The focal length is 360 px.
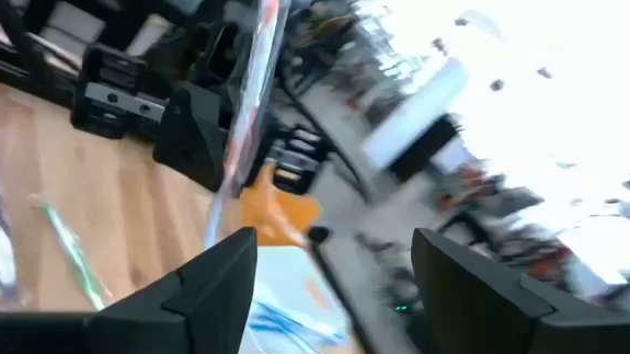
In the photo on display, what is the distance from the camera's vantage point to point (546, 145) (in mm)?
3637

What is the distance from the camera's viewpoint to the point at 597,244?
3178 millimetres

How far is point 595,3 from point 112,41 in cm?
428.8

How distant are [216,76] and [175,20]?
724mm

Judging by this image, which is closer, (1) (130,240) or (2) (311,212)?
(1) (130,240)

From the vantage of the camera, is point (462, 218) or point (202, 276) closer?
point (202, 276)

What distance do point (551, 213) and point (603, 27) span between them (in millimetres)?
1804

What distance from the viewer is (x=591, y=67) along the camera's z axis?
11.461 ft

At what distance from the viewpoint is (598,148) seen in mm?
3384

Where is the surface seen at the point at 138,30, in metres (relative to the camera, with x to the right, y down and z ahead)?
(-0.432, -0.359, 0.855)

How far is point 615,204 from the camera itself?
127.35 inches

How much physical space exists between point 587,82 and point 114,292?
14.270 feet

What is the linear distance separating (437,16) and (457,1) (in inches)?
10.14

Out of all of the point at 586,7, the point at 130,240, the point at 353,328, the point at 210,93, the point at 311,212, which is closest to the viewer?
the point at 210,93

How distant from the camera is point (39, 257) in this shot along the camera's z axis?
1.078ft

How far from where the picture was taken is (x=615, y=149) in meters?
3.313

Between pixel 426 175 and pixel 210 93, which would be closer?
pixel 210 93

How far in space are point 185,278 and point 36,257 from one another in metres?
0.355

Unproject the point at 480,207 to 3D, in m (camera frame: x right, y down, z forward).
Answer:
(1.596, 0.297, 3.491)

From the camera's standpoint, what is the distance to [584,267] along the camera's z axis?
313.1 centimetres

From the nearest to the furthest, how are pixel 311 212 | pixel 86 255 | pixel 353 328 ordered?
1. pixel 86 255
2. pixel 353 328
3. pixel 311 212

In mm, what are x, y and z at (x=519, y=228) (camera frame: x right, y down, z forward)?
(1914, 483, 3383)

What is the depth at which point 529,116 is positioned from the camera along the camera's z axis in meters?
3.776
